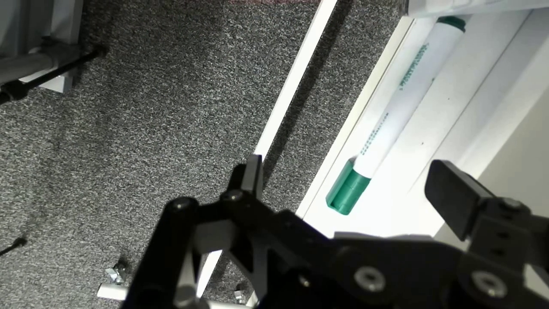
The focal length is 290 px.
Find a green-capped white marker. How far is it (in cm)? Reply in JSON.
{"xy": [399, 103], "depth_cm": 19.2}
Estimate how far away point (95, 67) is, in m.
0.762
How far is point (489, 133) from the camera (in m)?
0.207
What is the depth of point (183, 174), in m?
0.923
